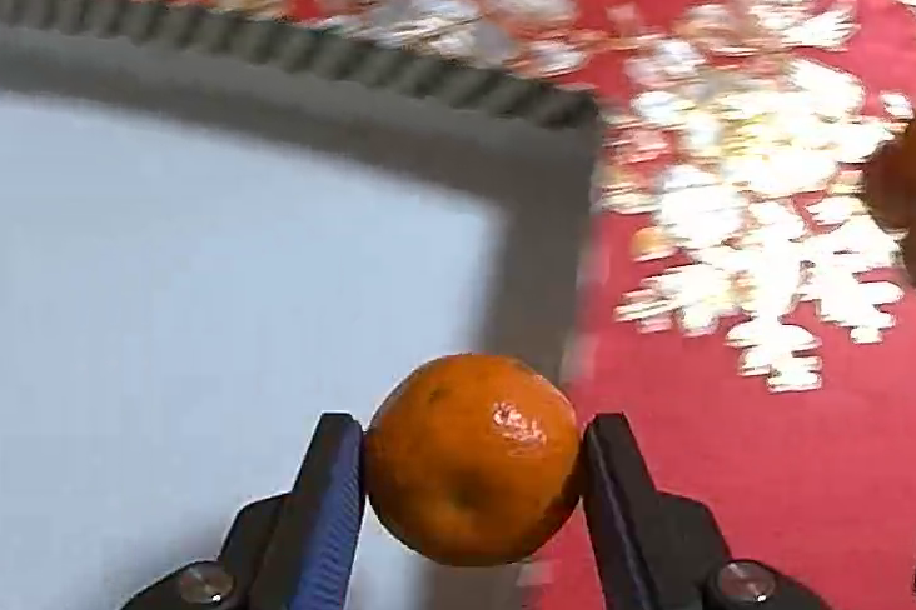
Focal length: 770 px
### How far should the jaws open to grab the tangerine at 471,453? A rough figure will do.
Approx. 32 mm

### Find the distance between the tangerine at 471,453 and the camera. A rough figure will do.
Approx. 105 mm

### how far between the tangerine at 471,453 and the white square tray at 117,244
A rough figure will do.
Approx. 139 mm

